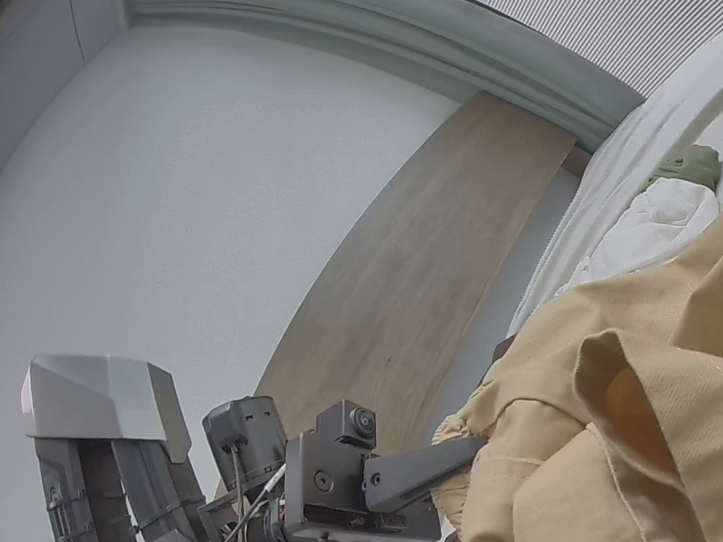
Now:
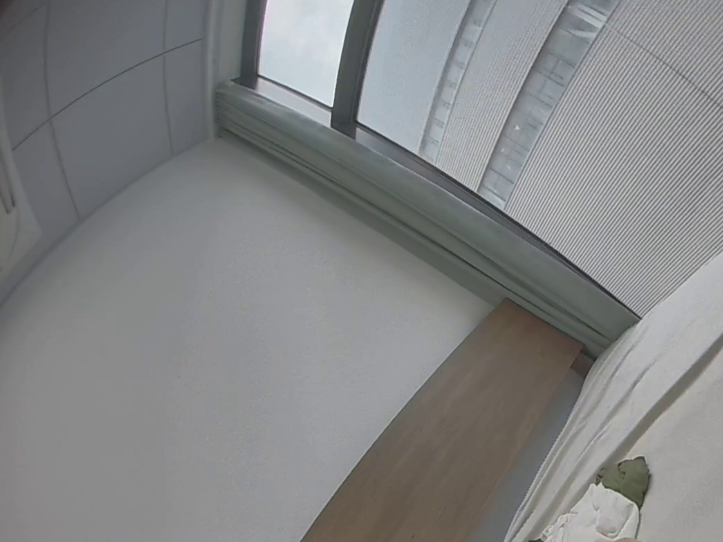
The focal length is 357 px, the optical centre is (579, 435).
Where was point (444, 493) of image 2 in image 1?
[423, 304]
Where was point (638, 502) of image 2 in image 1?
[710, 186]
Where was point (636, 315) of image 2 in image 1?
[642, 95]
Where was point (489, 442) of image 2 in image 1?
[473, 242]
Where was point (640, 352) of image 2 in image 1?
[659, 109]
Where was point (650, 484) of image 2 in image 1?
out of view
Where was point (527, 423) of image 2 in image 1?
[519, 219]
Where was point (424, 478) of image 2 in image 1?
[396, 288]
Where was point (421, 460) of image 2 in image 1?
[392, 268]
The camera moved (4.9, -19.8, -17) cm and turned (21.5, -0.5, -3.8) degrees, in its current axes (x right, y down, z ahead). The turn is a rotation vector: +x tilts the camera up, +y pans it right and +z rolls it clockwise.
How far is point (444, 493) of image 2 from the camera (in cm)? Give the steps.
Same point in image 1: (423, 304)
Lens distortion: too large to triangulate
Depth by eye ≈ 102.4 cm
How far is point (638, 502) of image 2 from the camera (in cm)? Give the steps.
Same point in image 1: (710, 186)
Lens distortion: too large to triangulate
Depth by eye ≈ 51.2 cm
